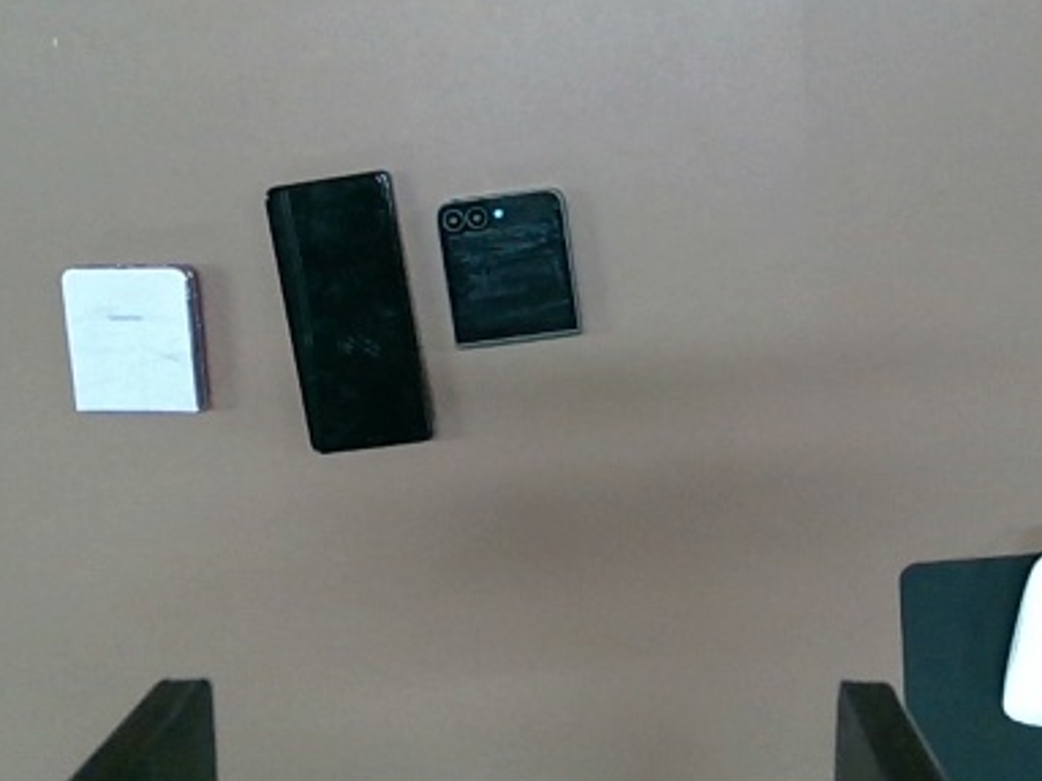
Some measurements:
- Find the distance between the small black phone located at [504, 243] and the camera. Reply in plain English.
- About 0.598 m from the camera.
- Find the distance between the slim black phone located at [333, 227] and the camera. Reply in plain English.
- About 0.594 m from the camera.
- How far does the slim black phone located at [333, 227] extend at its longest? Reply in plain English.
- Approximately 0.155 m.
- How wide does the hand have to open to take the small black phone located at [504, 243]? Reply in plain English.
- About 0.070 m.
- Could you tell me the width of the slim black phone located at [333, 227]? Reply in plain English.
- Approximately 0.071 m.
